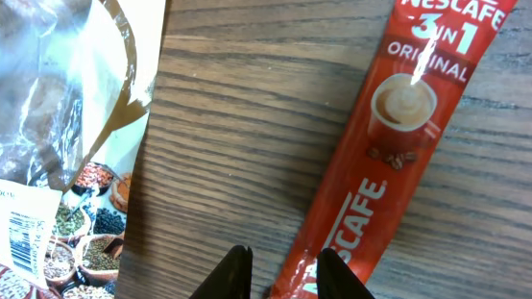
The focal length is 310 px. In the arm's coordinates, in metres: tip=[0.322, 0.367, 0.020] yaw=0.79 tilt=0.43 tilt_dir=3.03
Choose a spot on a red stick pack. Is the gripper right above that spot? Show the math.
Red stick pack: at (452, 10)
Where the gripper would land: (300, 240)
Gap right in the picture ~ 0.046 m
Gap up in the picture ~ 0.075 m
Picture right, in the arm's axes = (cos(yaw), sin(yaw)) = (cos(0.79), sin(0.79)) = (0.704, 0.710)
Picture up, in the arm's axes = (-sin(yaw), cos(yaw)) = (-0.710, 0.704)
Move = gap right * picture right + gap up * picture up = 0.046 * (0.704, 0.710) + 0.075 * (-0.710, 0.704) = (-0.021, 0.085) m
Target = tip + move = (0.322, 0.367) + (-0.021, 0.085) = (0.301, 0.452) m
Distance to move = sqrt((-0.021)**2 + 0.085**2) = 0.088 m
Lined up (within 0.02 m)? 0.088 >= 0.02, so no
